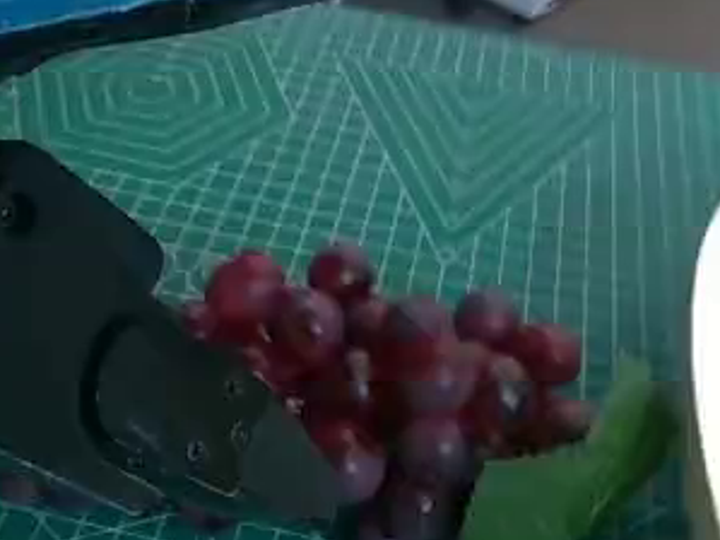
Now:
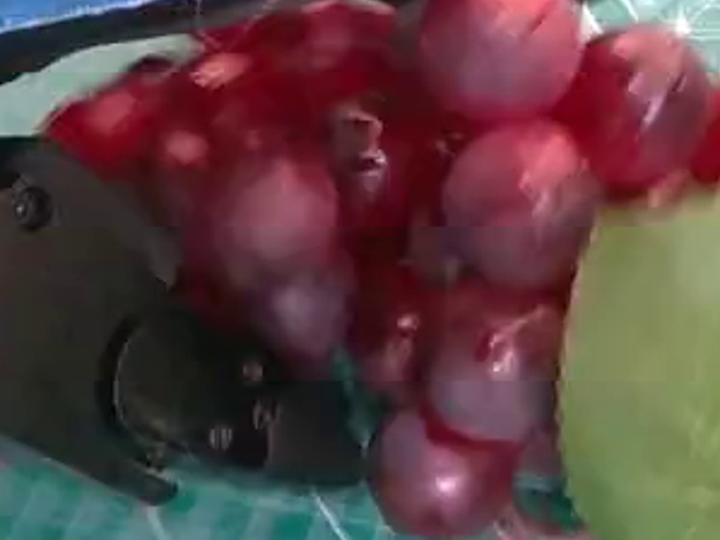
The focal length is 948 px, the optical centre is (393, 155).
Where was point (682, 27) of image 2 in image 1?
[477, 243]
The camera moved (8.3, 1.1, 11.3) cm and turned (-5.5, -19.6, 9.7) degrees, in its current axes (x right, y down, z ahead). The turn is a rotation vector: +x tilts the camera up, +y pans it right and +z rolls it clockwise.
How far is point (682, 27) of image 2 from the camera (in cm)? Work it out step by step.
Same point in image 1: (477, 243)
Lens distortion: small
Corrected for the turn = (477, 243) rotated by (5.5, 19.6, -9.7) degrees = (833, 109)
Disparity in x = 833 - 682 = 151 px
Pixels from centre = 833 - 393 = 440 px
Depth = (focal length * move right - pixels from centre * move ahead) / disparity = (948 * 8.3 - 440 * 11.3) / 151 = (7868.4 - 4972) / 151 = 2896.4 / 151 = 19.2 cm
